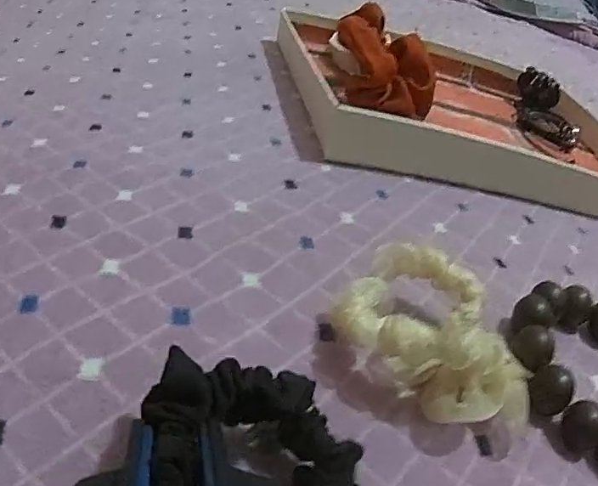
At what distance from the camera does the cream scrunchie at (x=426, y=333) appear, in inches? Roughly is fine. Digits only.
6
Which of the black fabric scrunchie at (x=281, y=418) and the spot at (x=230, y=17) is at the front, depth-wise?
black fabric scrunchie at (x=281, y=418)
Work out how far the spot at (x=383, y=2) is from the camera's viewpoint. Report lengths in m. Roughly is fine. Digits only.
0.82
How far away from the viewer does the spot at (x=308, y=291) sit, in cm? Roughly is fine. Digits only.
21
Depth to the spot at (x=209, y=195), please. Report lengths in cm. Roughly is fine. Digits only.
25
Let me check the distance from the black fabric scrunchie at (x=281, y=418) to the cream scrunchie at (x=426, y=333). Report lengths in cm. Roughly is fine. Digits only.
6
